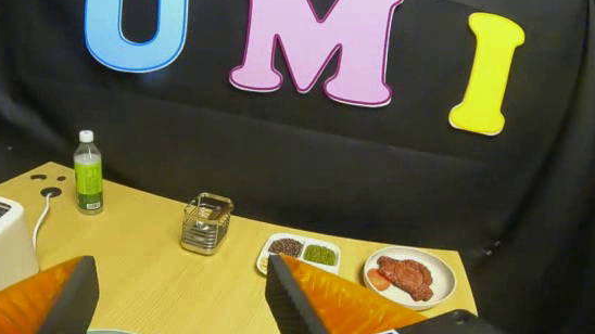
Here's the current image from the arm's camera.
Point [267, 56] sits 28 in from the camera.
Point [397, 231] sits 34 in from the camera.
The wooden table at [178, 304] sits 20 in from the camera.
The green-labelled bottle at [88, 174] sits 25 in from the camera.
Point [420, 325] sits 4 in from the camera.
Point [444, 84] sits 28 in from the camera.
